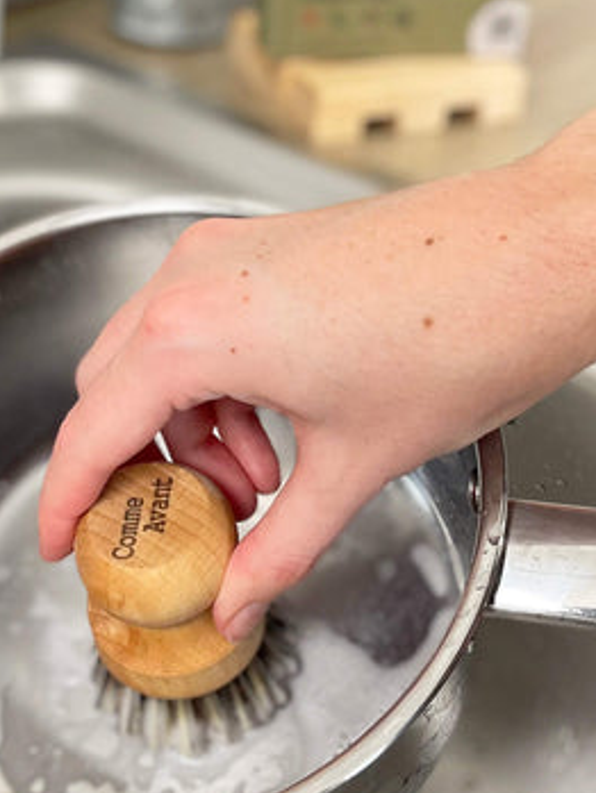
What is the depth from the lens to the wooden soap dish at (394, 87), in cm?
65.3
